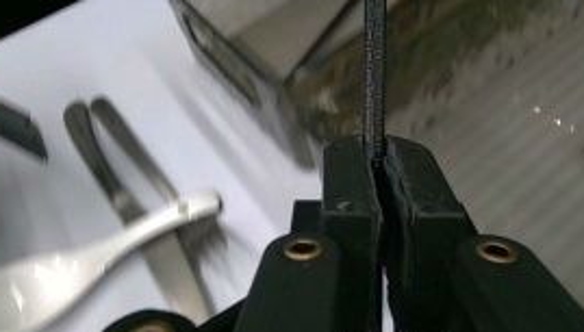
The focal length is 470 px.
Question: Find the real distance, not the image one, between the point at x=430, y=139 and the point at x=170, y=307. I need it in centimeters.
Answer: Best guess: 16.9 cm.

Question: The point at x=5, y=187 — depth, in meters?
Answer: Its depth is about 0.327 m.

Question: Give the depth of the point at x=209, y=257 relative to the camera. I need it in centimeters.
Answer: About 26.1 cm.

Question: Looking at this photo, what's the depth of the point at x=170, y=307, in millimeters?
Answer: Roughly 249 mm from the viewpoint.

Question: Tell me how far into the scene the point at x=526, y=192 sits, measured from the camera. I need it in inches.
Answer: The camera is 9.4 in from the point at x=526, y=192.

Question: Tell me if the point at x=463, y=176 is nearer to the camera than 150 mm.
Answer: Nope

